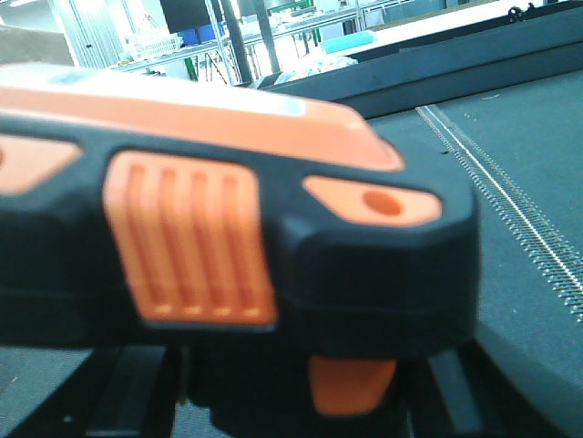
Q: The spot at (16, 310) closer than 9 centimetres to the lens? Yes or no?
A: yes
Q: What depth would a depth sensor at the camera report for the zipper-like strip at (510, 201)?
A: 37.7 centimetres
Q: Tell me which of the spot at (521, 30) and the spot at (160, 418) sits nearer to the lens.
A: the spot at (160, 418)
